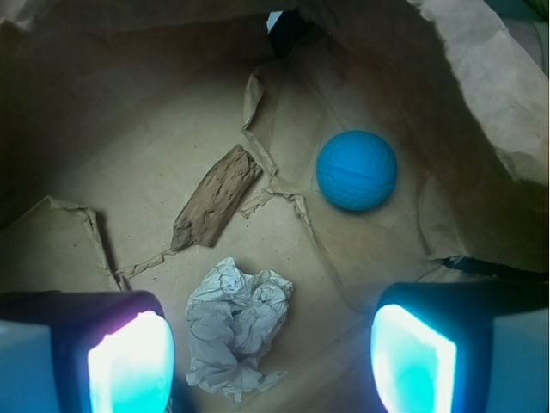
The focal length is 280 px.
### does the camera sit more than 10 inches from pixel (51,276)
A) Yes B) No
B) No

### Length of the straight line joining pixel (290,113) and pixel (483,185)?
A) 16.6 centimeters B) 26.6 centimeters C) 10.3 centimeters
C) 10.3 centimeters

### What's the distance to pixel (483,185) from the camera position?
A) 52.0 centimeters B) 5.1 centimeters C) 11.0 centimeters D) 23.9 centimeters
C) 11.0 centimeters

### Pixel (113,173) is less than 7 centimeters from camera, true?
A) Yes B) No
B) No

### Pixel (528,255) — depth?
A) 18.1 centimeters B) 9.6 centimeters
B) 9.6 centimeters

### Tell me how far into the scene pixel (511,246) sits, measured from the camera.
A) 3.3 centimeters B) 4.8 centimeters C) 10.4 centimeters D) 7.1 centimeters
C) 10.4 centimeters

